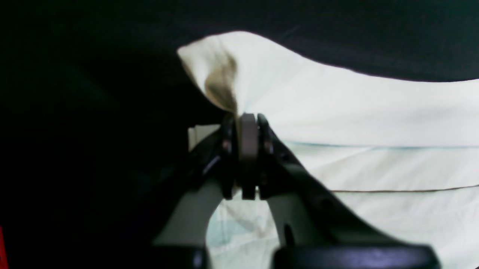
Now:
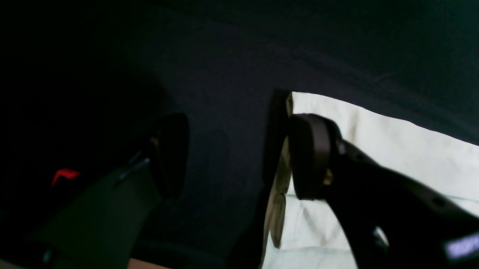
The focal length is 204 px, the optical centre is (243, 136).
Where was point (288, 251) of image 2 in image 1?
[223, 255]
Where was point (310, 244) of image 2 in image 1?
[246, 240]
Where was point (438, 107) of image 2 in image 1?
[359, 53]
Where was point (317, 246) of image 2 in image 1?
[256, 240]
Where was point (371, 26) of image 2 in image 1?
out of view
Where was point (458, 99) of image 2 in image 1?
[383, 38]
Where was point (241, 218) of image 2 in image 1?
hidden
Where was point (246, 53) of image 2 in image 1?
[110, 47]
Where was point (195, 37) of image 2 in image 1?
[42, 43]
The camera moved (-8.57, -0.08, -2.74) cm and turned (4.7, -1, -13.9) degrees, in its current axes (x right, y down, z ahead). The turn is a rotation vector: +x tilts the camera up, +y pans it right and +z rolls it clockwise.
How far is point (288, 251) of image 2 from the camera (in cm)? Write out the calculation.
In image 1: (223, 255)
Lens distortion: small
With the camera's turn undone = (223, 255) rotated by (-4.7, 1, 13.9) degrees = (194, 270)
Parallax in x = 194 - 288 = -94 px
Pixels from centre = 194 - 243 = -49 px
Depth = (focal length * move right - pixels from centre * move ahead) / parallax = (204 * (-8.57) - (-49) * (-2.74)) / (-94) = (-1748.28 - 134.26) / (-94) = -1882.54 / (-94) = 20.0 cm
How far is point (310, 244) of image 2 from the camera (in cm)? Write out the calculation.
In image 1: (246, 240)
Lens distortion: small
With the camera's turn undone = (246, 240) rotated by (-4.7, 1, 13.9) degrees = (221, 260)
Parallax in x = 221 - 310 = -89 px
Pixels from centre = 221 - 243 = -22 px
Depth = (focal length * move right - pixels from centre * move ahead) / parallax = (204 * (-8.57) - (-22) * (-2.74)) / (-89) = (-1748.28 - 60.28) / (-89) = -1808.56 / (-89) = 20.3 cm
